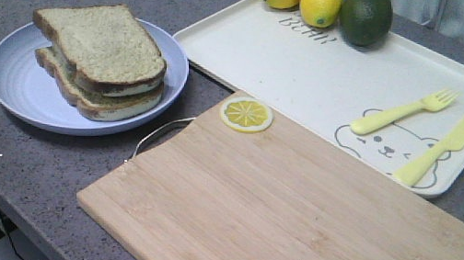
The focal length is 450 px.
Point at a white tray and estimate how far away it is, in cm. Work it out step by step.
Location: (257, 49)
Edges: (204, 18), (448, 130)
Apparent size = sqrt((448 - 204)**2 + (130 - 18)**2) = 268 px
True size ~ 34.3 cm
Distance = focal length * true size / apparent size = 450 * 34.3 / 268 = 57.6 cm
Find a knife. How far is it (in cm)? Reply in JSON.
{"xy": [411, 173], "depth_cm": 47.0}
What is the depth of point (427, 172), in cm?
47.8
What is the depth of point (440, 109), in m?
0.55
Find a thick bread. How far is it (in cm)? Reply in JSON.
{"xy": [114, 56], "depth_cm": 49.2}
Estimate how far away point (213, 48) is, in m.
0.61
